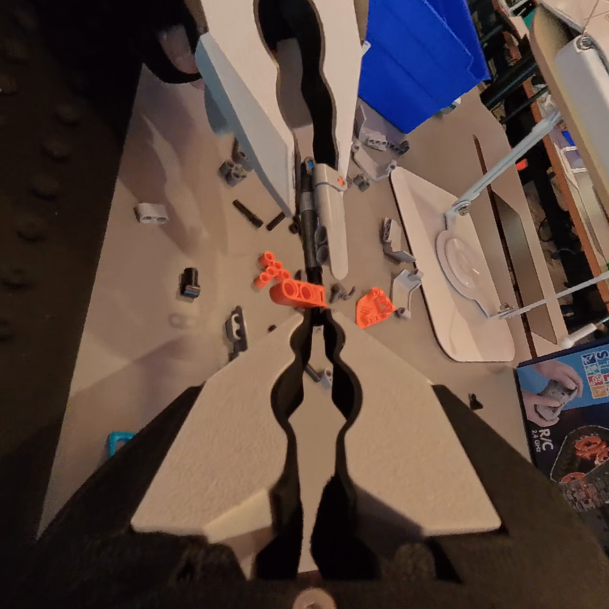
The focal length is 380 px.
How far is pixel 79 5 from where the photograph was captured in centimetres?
22.8

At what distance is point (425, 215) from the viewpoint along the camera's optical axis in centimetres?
43.9

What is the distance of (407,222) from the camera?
1.319 feet

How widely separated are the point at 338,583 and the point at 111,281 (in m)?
0.182

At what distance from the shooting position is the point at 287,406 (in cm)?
10.0

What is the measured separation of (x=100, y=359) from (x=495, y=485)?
0.167m

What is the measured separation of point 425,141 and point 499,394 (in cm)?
34.5

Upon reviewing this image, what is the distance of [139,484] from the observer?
0.221 feet

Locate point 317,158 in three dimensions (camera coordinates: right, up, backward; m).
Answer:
(0.006, 0.061, -0.172)

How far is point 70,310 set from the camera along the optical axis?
0.527ft

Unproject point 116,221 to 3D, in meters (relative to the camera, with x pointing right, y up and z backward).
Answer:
(-0.097, 0.041, -0.209)

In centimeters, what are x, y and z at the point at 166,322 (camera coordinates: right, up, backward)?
(-7.1, -1.1, -20.0)

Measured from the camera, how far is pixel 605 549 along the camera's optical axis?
29.8 centimetres

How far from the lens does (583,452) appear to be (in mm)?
343

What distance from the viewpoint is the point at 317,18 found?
161 mm
